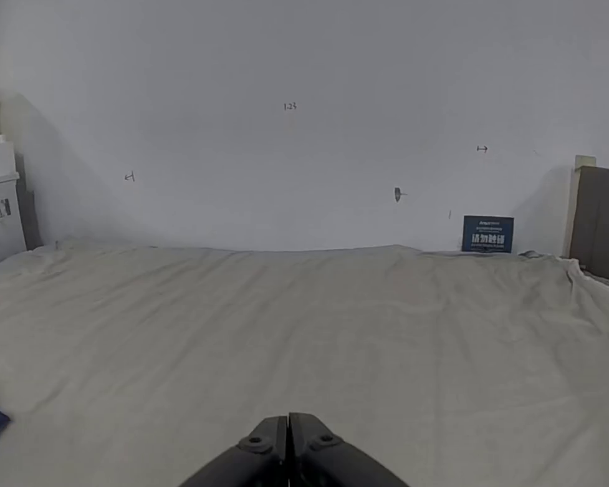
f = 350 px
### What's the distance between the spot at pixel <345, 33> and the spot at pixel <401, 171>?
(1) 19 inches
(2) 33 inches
1

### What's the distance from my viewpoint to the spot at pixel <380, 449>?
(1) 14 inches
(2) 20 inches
1

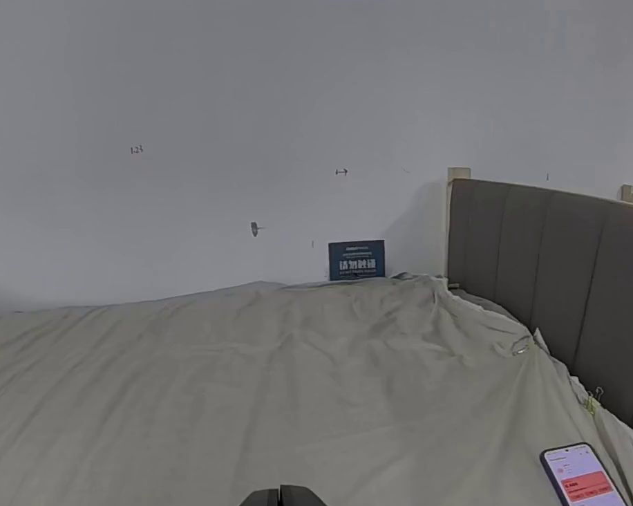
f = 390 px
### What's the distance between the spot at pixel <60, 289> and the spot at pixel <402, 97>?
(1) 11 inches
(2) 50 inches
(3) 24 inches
2

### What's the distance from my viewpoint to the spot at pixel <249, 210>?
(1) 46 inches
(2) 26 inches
1

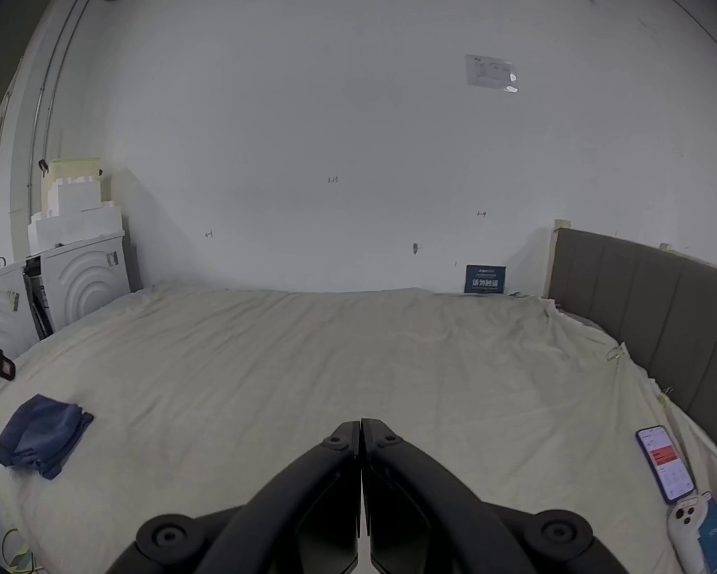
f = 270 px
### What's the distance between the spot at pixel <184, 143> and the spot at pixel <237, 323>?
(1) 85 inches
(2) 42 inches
2

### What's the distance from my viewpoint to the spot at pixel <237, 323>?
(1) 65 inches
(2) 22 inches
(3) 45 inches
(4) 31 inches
4

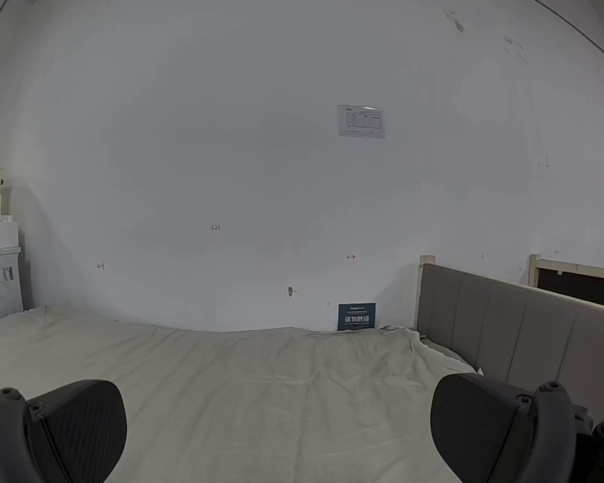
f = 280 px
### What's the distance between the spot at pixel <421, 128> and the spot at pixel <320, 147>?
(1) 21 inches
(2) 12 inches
1

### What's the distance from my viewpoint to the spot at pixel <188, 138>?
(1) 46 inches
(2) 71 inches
1

